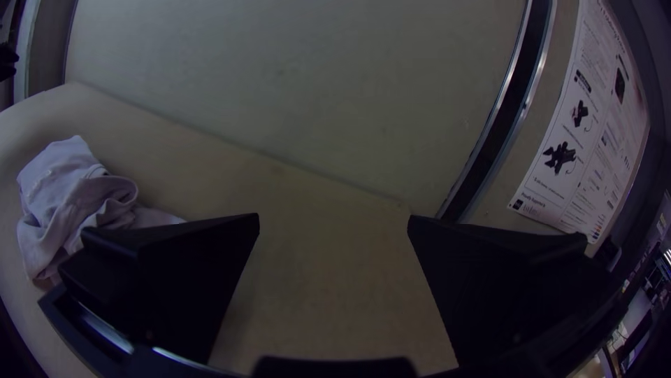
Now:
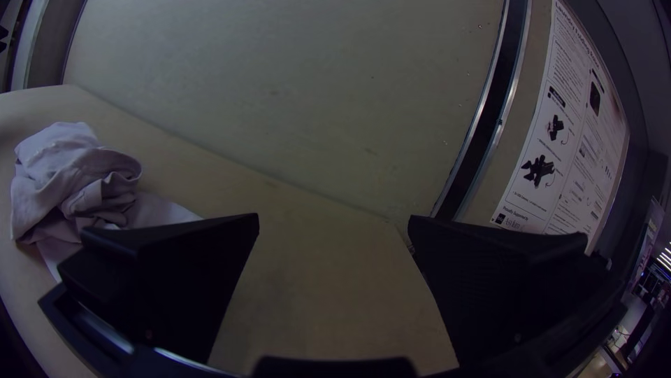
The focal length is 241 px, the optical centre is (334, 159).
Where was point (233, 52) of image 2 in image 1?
[233, 30]
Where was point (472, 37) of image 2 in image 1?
[497, 10]
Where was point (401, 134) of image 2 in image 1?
[419, 113]
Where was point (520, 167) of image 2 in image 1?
[542, 153]
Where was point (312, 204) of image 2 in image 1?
[322, 189]
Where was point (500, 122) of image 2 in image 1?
[525, 105]
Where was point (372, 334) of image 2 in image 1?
[373, 343]
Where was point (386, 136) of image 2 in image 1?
[402, 116]
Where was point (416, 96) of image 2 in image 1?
[436, 73]
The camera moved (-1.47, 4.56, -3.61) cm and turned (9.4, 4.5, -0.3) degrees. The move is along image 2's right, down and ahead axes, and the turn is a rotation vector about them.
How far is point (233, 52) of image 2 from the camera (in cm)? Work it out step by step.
In image 1: (233, 30)
Lens distortion: too large to triangulate
Depth ≈ 49.7 cm
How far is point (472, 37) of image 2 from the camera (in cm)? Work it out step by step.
In image 1: (497, 10)
Lens distortion: too large to triangulate
Depth ≈ 50.6 cm
